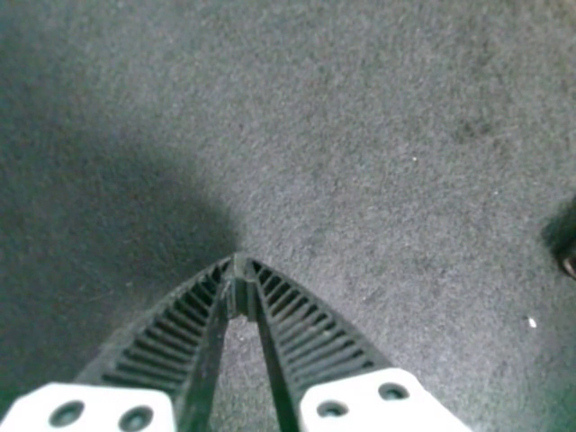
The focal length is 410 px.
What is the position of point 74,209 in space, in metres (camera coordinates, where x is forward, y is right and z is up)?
(0.127, -0.063, 0.000)

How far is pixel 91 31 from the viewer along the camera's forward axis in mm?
125

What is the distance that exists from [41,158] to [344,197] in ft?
0.313

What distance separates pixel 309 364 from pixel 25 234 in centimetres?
9.6

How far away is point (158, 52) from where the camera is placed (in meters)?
0.127

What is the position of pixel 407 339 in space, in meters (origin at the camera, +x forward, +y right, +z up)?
(0.145, 0.046, -0.046)

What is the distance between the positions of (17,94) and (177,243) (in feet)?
0.217

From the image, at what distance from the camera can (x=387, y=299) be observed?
14.3cm

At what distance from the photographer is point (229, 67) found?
130mm

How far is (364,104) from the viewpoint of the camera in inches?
5.36

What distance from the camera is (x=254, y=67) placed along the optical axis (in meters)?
0.131

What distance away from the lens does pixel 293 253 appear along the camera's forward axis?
0.449 feet

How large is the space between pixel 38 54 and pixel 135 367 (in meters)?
0.100

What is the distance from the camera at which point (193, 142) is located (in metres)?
0.130

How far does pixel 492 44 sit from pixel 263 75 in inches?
3.17

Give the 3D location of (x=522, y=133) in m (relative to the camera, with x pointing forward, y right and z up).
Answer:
(0.142, 0.084, 0.026)

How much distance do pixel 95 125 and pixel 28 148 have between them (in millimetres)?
21

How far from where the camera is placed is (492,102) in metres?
0.140
